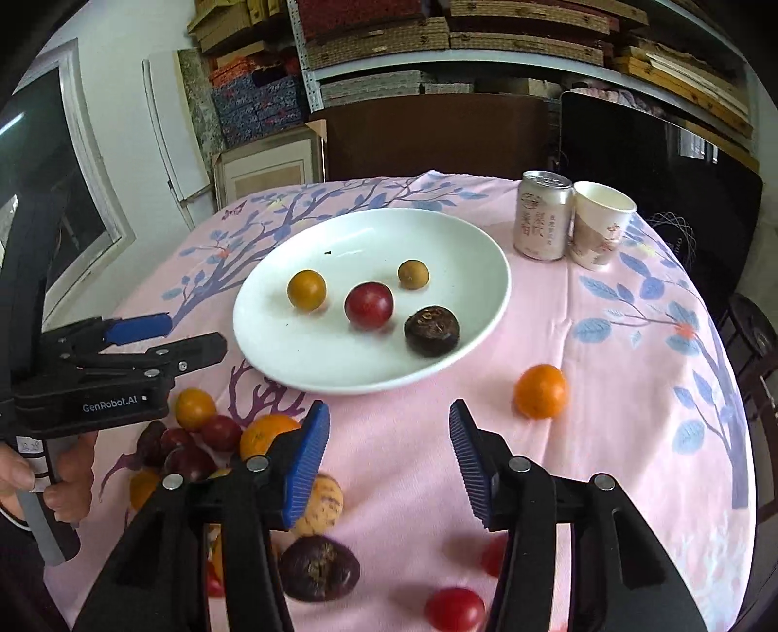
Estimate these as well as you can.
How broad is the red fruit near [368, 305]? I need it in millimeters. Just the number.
39
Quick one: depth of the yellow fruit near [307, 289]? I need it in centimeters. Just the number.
26
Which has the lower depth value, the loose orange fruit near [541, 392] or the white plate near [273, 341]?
loose orange fruit
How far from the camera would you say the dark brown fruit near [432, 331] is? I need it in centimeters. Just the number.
21
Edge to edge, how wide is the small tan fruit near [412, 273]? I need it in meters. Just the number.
0.03
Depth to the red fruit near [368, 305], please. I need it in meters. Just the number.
0.23
